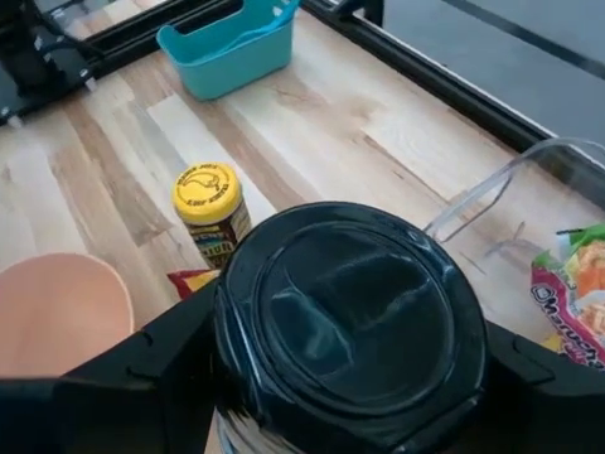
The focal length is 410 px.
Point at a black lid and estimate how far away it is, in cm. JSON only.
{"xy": [349, 323], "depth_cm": 6.0}
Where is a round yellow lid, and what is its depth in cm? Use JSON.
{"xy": [207, 191], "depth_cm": 28.3}
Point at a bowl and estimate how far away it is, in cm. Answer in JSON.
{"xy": [44, 314], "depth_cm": 33.0}
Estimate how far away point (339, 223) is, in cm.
7.1
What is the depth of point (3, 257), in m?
0.412
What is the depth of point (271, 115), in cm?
47.4
